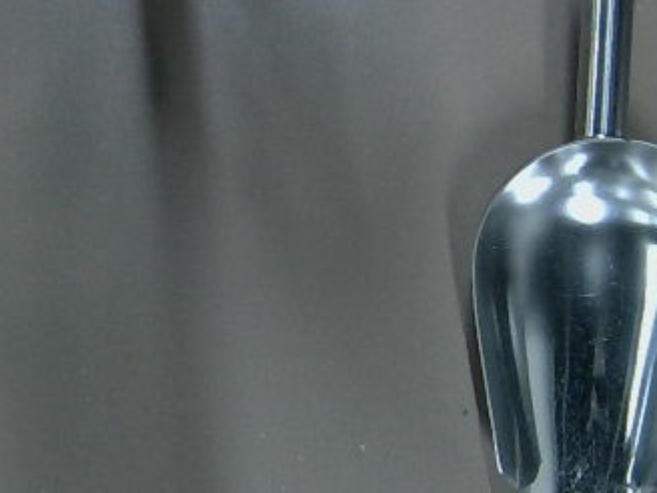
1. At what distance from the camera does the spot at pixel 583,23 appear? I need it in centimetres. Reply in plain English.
Approximately 38.0 cm.
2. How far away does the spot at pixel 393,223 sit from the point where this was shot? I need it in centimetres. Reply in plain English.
I'd say 40.7 cm.
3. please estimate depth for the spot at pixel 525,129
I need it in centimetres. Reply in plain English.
Around 41.4 cm.
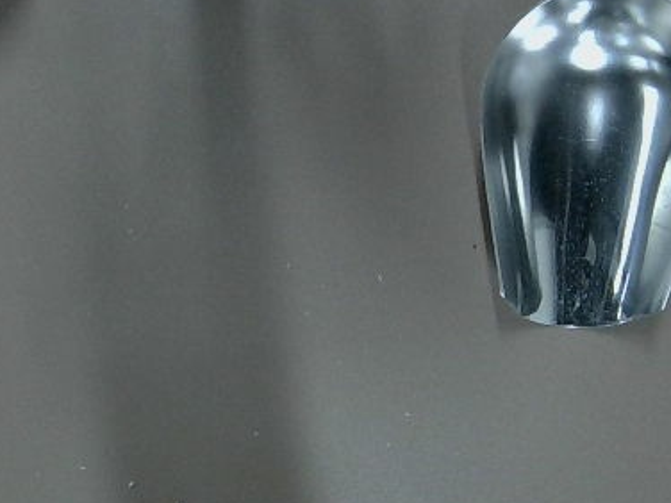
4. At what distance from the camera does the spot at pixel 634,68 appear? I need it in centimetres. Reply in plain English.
Approximately 34.4 cm.
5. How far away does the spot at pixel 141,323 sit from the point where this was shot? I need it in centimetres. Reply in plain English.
I'd say 38.8 cm.
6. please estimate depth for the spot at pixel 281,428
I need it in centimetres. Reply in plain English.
Around 38.6 cm.
